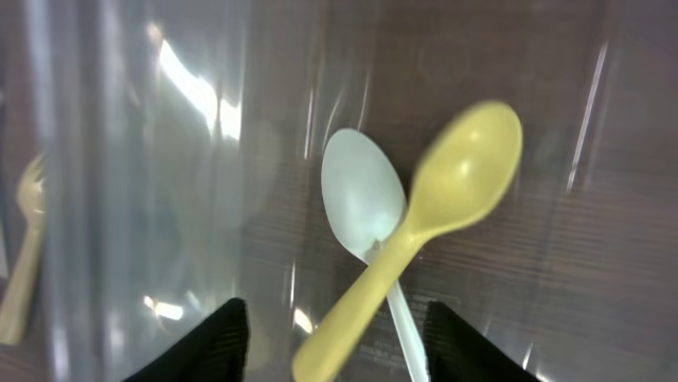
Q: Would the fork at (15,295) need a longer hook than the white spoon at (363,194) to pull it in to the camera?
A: Yes.
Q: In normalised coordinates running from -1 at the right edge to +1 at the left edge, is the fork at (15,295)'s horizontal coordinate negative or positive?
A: Positive.
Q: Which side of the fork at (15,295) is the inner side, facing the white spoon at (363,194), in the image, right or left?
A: Right.
